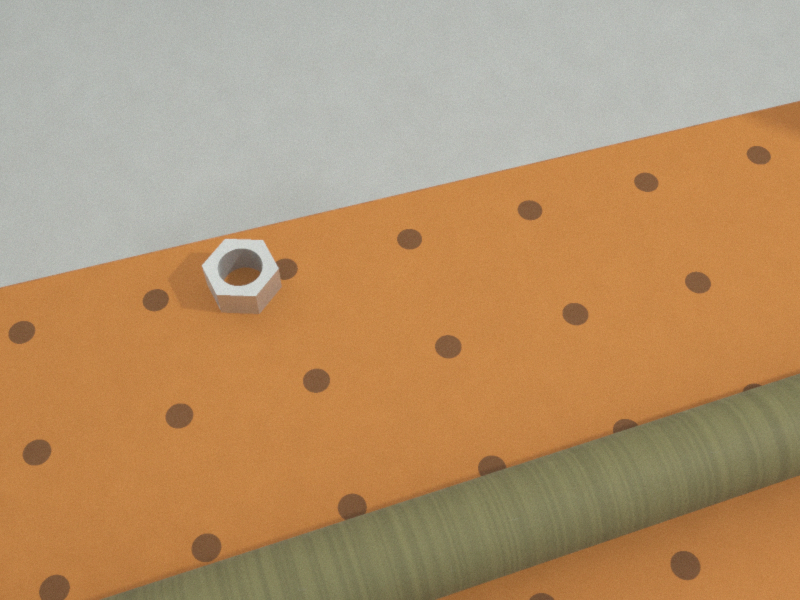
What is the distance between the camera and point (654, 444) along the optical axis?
266 mm

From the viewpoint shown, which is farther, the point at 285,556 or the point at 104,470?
the point at 104,470

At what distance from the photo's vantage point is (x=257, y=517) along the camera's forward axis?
0.28 m

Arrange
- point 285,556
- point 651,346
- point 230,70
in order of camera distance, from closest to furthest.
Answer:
point 285,556
point 651,346
point 230,70

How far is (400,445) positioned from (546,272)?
0.07m

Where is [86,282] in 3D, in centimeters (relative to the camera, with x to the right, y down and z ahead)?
(-9.3, -0.5, 32.0)

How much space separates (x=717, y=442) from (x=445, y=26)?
141.5 centimetres

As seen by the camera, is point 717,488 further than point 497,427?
No

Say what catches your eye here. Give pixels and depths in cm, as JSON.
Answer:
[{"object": "nut", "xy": [237, 259], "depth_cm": 31.9}]

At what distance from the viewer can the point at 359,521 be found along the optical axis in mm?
259

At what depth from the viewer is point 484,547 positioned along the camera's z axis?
0.835 ft

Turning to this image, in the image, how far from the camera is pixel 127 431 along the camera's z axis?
0.968 feet

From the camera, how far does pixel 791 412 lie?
27.0 cm

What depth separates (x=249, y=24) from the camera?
1611mm

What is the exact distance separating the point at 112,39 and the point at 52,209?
0.31 m

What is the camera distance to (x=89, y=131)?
1503 mm

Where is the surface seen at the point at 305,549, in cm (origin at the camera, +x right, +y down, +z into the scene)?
(-2.2, 5.8, 25.3)

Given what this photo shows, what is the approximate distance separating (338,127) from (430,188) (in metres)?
1.19
